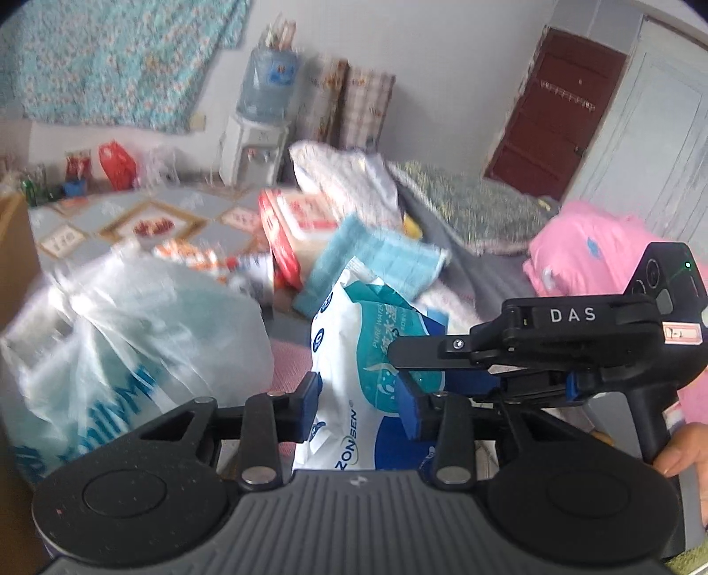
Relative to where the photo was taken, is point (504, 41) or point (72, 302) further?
point (504, 41)

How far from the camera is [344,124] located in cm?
161.6

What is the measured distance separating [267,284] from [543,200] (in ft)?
4.28

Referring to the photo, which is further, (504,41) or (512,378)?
(504,41)

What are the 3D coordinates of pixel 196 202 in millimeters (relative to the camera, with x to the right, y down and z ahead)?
(-255, -161, 464)

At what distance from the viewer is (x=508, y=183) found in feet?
7.99

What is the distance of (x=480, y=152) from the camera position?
7.906 ft

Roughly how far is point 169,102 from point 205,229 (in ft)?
4.39

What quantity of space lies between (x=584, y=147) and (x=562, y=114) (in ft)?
1.09

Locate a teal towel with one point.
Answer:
(377,261)

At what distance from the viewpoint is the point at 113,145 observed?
3.526 ft

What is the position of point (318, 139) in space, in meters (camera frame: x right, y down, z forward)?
(-0.209, -0.874, 1.602)

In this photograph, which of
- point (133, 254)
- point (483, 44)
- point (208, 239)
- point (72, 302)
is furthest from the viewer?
point (483, 44)

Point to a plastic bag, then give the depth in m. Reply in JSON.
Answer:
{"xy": [133, 336], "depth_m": 0.159}

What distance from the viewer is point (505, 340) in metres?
0.13

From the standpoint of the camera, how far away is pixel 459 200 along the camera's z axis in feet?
1.99

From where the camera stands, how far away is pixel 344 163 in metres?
0.56

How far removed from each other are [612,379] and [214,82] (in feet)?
5.84

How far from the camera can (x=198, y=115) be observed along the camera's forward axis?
1318 millimetres
